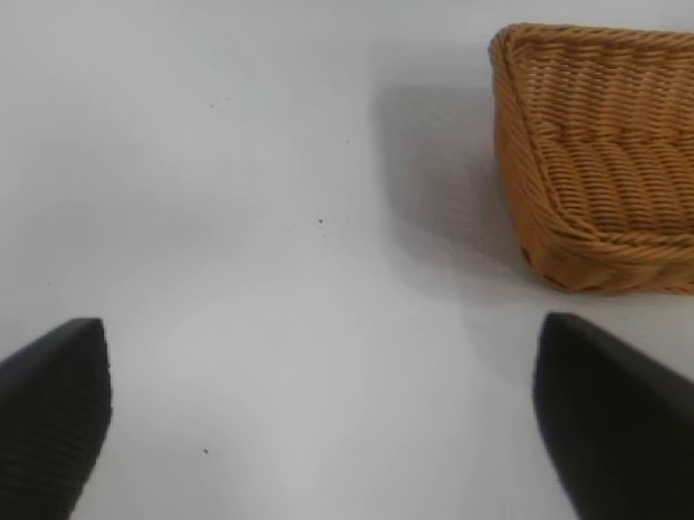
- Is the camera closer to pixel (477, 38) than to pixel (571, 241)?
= nope
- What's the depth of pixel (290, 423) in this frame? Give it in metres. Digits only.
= 0.360
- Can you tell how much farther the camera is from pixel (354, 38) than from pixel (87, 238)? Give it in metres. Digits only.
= 0.160
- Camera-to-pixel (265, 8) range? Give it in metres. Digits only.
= 0.590
